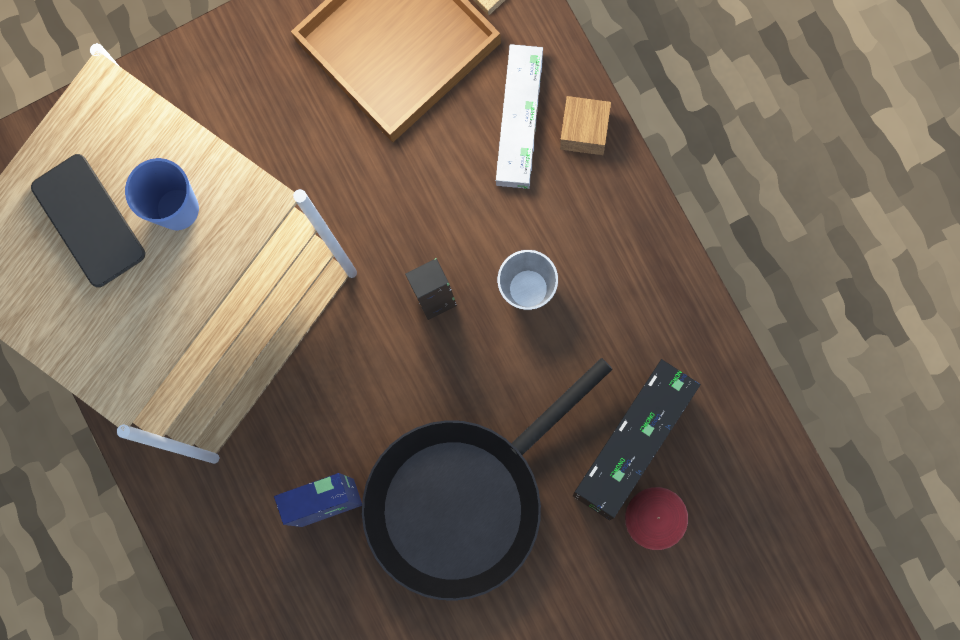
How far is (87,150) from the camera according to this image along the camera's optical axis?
1.923 m

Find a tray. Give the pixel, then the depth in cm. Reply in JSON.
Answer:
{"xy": [396, 52], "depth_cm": 246.0}

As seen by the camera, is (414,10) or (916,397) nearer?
(414,10)

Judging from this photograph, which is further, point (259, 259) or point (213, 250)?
point (259, 259)

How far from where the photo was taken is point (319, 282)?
2.412m

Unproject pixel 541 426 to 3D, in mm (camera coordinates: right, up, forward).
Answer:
(82, -143, 2331)

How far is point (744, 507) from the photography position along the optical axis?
2.360m

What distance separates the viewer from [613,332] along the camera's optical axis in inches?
94.42

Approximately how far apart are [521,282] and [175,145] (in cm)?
64.2

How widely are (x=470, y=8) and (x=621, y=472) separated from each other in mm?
687

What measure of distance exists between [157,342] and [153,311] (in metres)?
0.034

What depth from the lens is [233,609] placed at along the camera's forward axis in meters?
2.367

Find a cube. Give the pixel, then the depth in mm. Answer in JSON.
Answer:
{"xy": [585, 125], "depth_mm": 2376}

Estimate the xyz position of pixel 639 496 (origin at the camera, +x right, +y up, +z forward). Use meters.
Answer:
(0.211, -0.234, 2.310)

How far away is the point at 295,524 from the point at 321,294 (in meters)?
0.330

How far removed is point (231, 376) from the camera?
222.7cm

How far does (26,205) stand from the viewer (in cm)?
191.7

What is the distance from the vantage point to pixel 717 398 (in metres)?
2.381

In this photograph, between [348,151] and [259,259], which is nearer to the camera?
[259,259]
